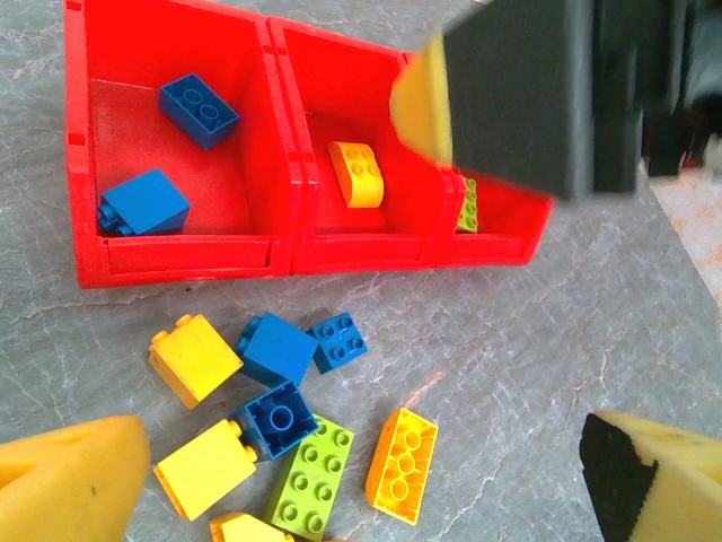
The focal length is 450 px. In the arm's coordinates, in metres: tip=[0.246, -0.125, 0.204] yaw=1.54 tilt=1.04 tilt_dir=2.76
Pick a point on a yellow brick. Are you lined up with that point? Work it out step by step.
Yellow brick: pixel (243, 526)
Spot straight below the gripper: (202, 479)
Gap right in the picture ≈ 0.024 m
Gap up in the picture ≈ -0.021 m
Picture right, in the arm's axes = (cos(yaw), sin(yaw)) = (cos(1.54), sin(1.54)) = (0.031, 1.000)
Picture up, in the arm's axes = (-sin(yaw), cos(yaw)) = (-1.000, 0.031)
Move = gap right * picture right + gap up * picture up = 0.024 * (0.031, 1.000) + (-0.021) * (-1.000, 0.031) = (0.022, 0.023) m
New position = tip + move = (0.246, -0.125) + (0.022, 0.023) = (0.268, -0.102) m
Distance to move = sqrt(0.022^2 + 0.023^2) = 0.032 m
Lined up (within 0.02 m)? 0.032 >= 0.02, so no
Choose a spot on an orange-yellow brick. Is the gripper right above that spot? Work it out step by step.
Orange-yellow brick: pixel (359, 172)
Spot straight below the gripper: (202, 479)
Gap right in the picture ≈ 0.092 m
Gap up in the picture ≈ 0.234 m
Picture right, in the arm's axes = (cos(yaw), sin(yaw)) = (cos(1.54), sin(1.54)) = (0.031, 1.000)
Picture up, in the arm's axes = (-sin(yaw), cos(yaw)) = (-1.000, 0.031)
Move = gap right * picture right + gap up * picture up = 0.092 * (0.031, 1.000) + 0.234 * (-1.000, 0.031) = (-0.231, 0.099) m
New position = tip + move = (0.246, -0.125) + (-0.231, 0.099) = (0.015, -0.026) m
Distance to move = sqrt((-0.231)^2 + 0.099^2) = 0.251 m
Lined up (within 0.02 m)? 0.251 >= 0.02, so no
